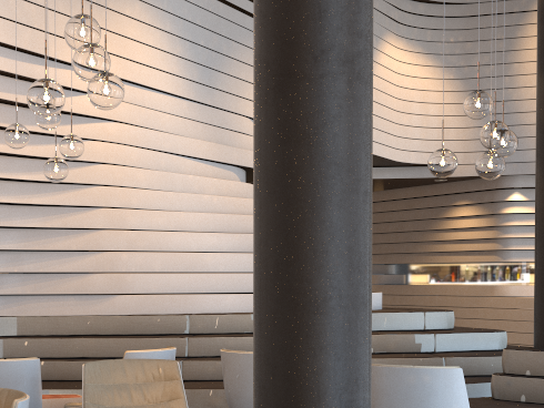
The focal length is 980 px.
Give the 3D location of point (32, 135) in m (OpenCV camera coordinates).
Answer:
(-1.85, -0.53, 7.52)

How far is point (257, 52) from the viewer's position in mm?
3168

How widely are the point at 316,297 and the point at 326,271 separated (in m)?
0.09

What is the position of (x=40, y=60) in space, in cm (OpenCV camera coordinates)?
(-174, -108, 735)

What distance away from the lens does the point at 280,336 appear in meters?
3.01

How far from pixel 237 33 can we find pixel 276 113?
23.8 feet

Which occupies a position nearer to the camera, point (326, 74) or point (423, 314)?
point (326, 74)

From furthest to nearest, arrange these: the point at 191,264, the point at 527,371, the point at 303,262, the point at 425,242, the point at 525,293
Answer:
the point at 425,242, the point at 525,293, the point at 191,264, the point at 527,371, the point at 303,262

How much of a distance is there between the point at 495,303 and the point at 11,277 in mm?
9786

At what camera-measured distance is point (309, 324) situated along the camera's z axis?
9.80ft

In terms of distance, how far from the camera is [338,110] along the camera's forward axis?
9.99 ft

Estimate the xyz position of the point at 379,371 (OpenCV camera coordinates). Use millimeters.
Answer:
(560, 883, 5172)

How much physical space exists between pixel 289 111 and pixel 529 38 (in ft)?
41.5

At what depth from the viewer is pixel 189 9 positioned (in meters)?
9.31

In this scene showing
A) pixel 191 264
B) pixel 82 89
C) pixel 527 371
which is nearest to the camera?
pixel 527 371

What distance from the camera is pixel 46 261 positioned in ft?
25.6

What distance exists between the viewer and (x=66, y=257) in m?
7.87

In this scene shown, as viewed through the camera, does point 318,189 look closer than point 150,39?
Yes

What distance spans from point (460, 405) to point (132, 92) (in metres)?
4.43

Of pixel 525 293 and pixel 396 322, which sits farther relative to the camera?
pixel 525 293

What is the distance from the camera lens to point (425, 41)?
49.5 ft

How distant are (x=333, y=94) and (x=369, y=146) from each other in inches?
8.3

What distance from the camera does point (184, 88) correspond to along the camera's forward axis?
30.1 ft
